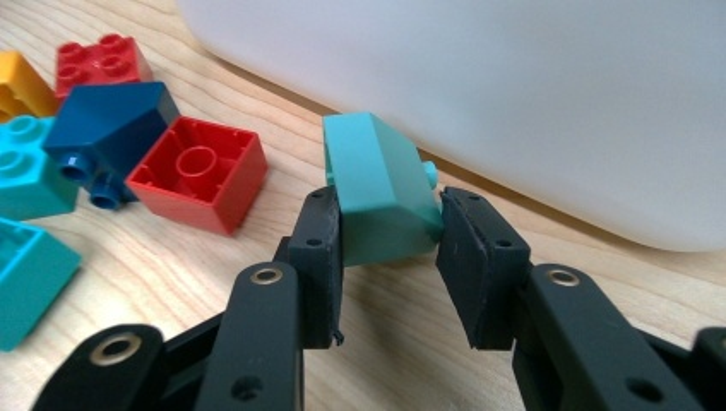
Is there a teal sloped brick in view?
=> yes
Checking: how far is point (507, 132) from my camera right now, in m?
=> 0.111 metres
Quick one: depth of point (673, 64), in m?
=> 0.075 metres
